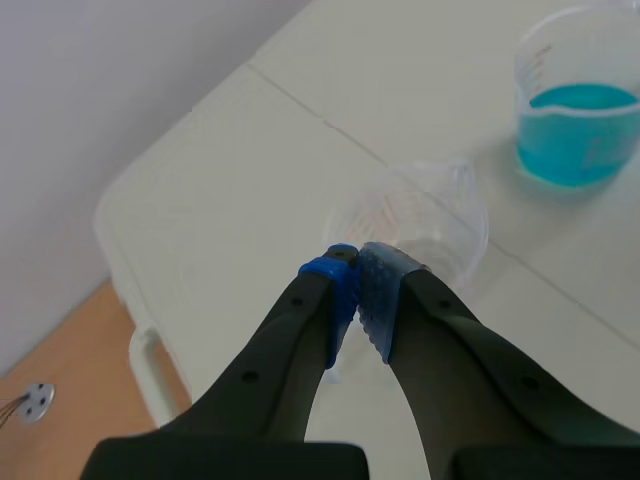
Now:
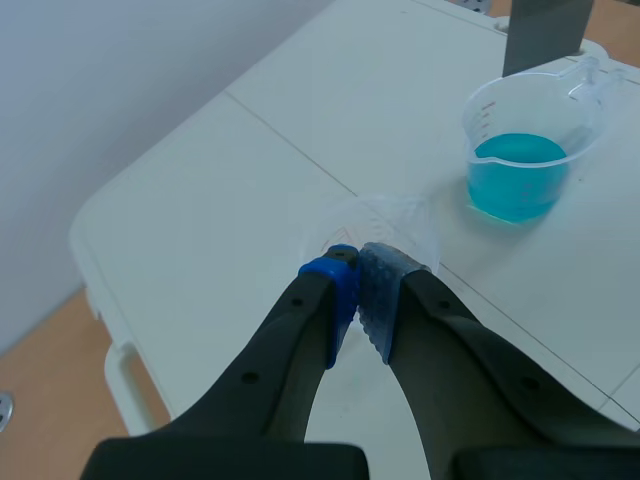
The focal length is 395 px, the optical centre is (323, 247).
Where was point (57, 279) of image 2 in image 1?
[88, 266]
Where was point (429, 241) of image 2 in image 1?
[473, 213]
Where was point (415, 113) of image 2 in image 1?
[453, 71]
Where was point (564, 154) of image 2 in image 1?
[637, 101]
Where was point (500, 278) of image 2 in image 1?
[559, 252]
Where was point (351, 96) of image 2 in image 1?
[381, 58]
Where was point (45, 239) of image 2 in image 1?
[74, 226]
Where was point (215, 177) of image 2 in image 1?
[237, 153]
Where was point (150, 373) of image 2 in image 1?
[174, 360]
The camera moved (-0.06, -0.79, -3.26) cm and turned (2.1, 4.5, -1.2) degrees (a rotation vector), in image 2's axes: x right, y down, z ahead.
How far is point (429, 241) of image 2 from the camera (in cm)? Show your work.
Match in image 1: (473, 213)
Lens distortion: small
With the camera's turn undone = (473, 213) rotated by (-2.1, -4.5, 1.2) degrees = (439, 231)
Shift in x = 439 - 429 = 10 px
Pixels from centre = 439 - 323 = 116 px
Depth = (focal length · move right - pixels from centre · move ahead) / shift = (395 · (-0.06) - 116 · (-3.26)) / 10 = (-23.7 - (-378.16)) / 10 = 354.46 / 10 = 35.4 cm
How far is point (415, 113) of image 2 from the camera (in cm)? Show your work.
Match in image 1: (453, 71)
Lens distortion: small
With the camera's turn undone = (453, 71) rotated by (-2.1, -4.5, 1.2) degrees = (421, 94)
Shift in y = 94 - 113 = -19 px
Pixels from centre = 94 - 247 = -153 px
Depth = (focal length · move down - pixels from centre · move ahead) / shift = (395 · (-0.79) - (-153) · (-3.26)) / (-19) = (-312.05 - 498.78) / (-19) = -810.83 / (-19) = 42.7 cm
